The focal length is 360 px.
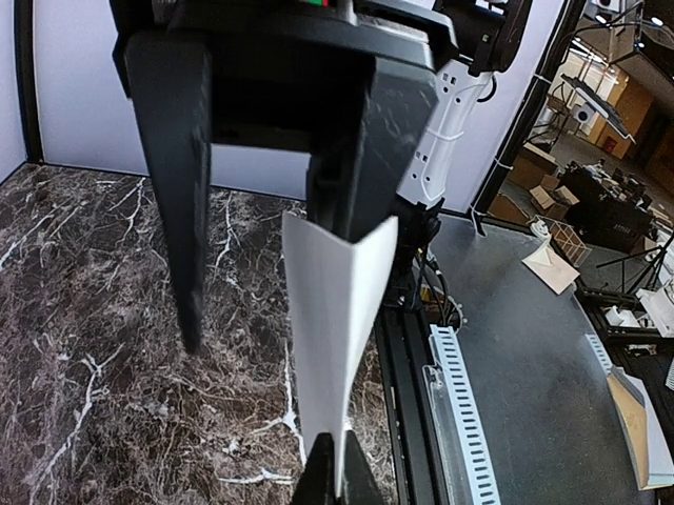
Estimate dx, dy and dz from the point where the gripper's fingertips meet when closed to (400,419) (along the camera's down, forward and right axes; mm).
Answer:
(138, 292, 81)

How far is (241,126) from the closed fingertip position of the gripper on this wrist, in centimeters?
10.6

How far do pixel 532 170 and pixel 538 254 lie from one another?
3005 millimetres

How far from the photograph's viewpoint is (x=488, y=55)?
0.302 meters

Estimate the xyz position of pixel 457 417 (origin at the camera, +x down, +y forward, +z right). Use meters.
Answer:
(0.200, 0.394, 0.158)

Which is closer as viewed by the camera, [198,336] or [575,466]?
[198,336]

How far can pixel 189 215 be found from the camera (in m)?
0.076

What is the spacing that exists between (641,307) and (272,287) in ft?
2.982

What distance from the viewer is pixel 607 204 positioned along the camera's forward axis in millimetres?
2594

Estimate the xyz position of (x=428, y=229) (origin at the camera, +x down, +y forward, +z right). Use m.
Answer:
(-0.033, 0.480, 0.136)

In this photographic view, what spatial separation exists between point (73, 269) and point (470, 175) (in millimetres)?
750

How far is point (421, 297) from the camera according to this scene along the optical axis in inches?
21.40

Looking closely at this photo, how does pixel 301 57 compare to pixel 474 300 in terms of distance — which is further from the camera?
pixel 474 300

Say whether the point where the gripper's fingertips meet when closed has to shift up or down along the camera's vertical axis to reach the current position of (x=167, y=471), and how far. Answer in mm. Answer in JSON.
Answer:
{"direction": "down", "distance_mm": 151}

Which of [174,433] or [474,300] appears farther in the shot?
[474,300]

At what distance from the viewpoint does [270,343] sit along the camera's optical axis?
421 millimetres

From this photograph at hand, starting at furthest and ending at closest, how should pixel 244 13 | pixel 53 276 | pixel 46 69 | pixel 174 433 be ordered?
1. pixel 46 69
2. pixel 53 276
3. pixel 174 433
4. pixel 244 13

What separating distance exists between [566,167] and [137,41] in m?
4.019

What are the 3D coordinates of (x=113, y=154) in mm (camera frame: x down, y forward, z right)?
(-211, 652, -455)

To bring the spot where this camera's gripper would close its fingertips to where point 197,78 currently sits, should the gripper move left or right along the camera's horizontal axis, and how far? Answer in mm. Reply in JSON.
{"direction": "left", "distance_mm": 31}

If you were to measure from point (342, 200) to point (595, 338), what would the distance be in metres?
0.740

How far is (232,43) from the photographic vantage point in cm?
7.3

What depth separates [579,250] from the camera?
2.407 meters

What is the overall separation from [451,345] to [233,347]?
29.6 centimetres

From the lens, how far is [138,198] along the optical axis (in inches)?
22.03

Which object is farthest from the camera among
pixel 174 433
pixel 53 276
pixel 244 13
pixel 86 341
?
pixel 53 276

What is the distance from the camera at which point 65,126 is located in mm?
598
